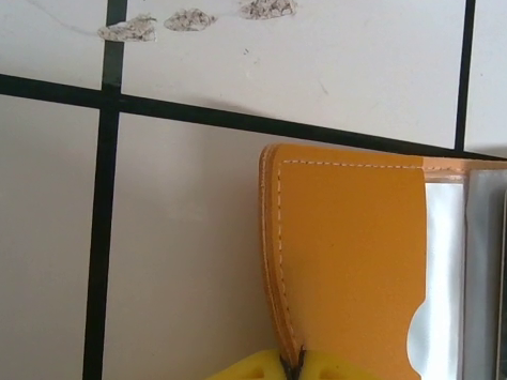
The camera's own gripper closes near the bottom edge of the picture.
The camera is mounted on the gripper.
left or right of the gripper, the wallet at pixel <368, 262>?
right
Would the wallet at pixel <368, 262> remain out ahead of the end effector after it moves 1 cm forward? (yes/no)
yes
